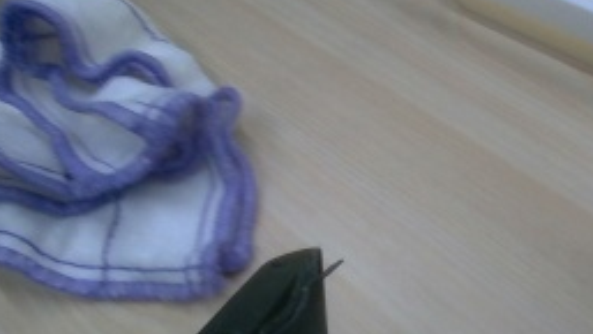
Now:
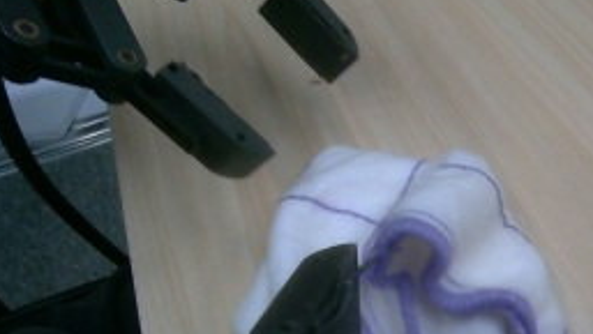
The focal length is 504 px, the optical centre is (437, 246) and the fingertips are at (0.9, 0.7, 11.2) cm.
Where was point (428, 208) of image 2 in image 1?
[42, 0]
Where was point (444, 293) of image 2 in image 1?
[85, 68]
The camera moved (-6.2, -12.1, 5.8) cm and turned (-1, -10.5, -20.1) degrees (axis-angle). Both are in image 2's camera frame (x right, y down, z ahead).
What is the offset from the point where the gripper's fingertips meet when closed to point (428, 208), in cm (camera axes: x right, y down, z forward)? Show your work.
Same point in image 1: (42, 0)
Lens distortion: small
Without the rotation = (42, 0) rotated by (1, 10.5, 20.1) degrees = (264, -81)
Disparity in y = -81 - 208 = -289 px
Pixels from centre = -81 - 246 = -327 px
Depth = (focal length * move down - pixels from centre * move ahead) / disparity = (504 * (-12.1) - (-327) * 5.8) / (-289) = (-6098.4 - (-1896.6)) / (-289) = -4201.8 / (-289) = 14.5 cm
Right of the camera = (x - centre x) * depth / focal length = (428 - 437) * 14.5 / 504 = -0.3 cm
Down from the camera = (y - centre y) * depth / focal length = (208 - 246) * 14.5 / 504 = -1.1 cm
From the fingertips = (right, down, depth) - fingertips = (-0.3, -1.1, 14.5) - (0.9, 0.7, 11.2) = (-1.2, -1.8, 3.3) cm
Would closing now pinch that exact spot? no
